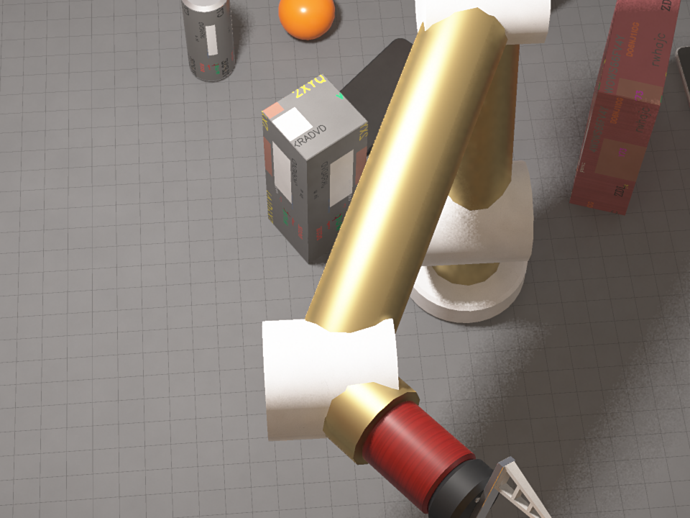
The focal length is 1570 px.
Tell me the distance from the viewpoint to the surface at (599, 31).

about 1.85 m

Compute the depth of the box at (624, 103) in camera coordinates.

about 1.55 m

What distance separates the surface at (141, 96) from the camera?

about 1.79 m

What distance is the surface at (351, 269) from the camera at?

about 1.34 m

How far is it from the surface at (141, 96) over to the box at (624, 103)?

about 0.56 m

